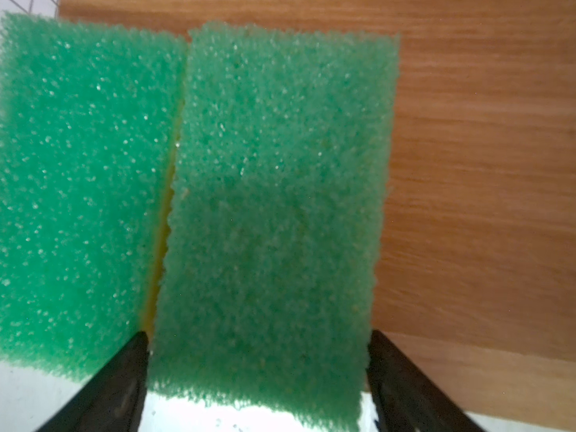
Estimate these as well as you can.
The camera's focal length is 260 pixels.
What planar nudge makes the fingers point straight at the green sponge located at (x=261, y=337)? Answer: 1 millimetre to the right; 14 millimetres up
